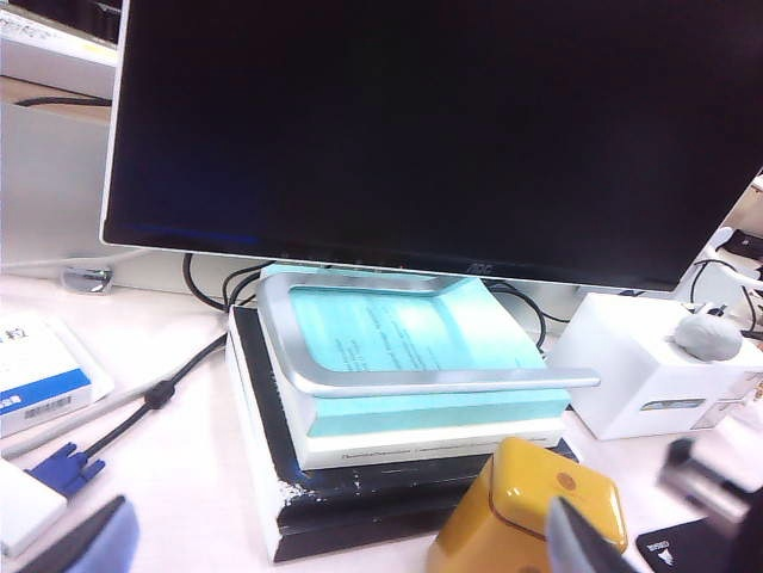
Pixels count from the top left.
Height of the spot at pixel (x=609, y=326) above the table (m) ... 0.11
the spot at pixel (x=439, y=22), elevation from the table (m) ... 0.34
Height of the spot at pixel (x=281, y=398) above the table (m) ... 0.05
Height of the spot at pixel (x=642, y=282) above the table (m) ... 0.19
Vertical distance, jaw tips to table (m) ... 0.29
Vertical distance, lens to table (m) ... 0.37
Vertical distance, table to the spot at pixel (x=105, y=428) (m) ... 0.00
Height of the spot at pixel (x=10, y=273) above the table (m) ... 0.00
